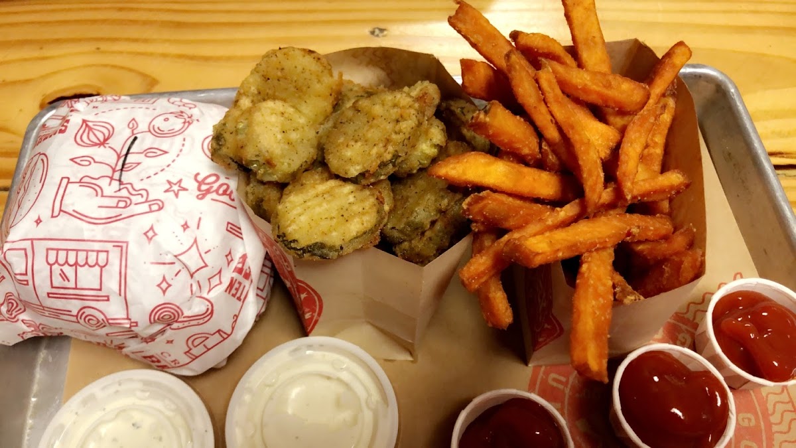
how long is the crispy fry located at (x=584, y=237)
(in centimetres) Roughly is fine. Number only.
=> 6
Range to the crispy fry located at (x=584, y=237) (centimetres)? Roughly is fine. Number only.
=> 27
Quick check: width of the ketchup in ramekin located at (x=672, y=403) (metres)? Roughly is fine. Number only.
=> 0.05
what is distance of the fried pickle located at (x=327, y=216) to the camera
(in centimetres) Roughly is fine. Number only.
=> 28
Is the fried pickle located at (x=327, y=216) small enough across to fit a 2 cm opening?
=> No
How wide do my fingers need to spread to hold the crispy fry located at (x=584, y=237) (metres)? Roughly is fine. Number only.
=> 0.01
